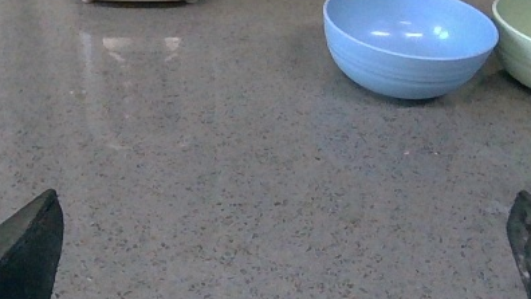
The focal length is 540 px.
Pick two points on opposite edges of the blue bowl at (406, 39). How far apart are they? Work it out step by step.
True size ≈ 12.8 cm
Edges: (326, 42), (496, 42)
Apparent size = 496 − 326 = 170 px
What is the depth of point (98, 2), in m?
0.561
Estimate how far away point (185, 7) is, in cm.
56.0
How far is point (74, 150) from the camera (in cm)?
35.6
